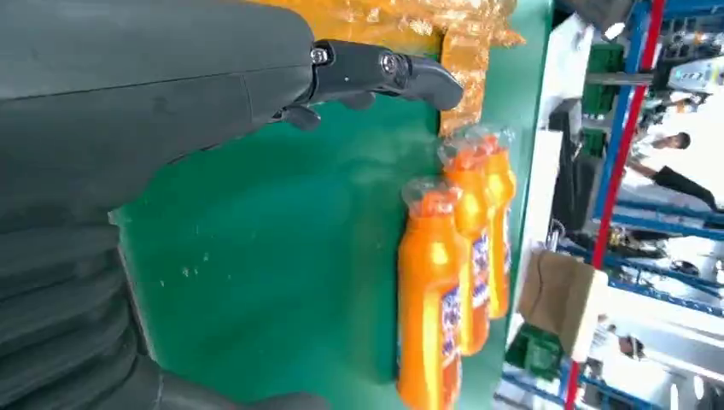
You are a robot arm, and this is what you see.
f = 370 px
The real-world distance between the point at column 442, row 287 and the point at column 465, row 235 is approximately 78 mm.
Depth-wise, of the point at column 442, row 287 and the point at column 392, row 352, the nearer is the point at column 442, row 287.
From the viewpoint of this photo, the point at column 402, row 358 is 421 mm away.
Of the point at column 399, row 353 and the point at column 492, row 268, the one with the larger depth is the point at column 492, row 268.
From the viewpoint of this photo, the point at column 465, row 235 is 431 mm away.
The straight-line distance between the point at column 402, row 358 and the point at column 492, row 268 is 192 mm.
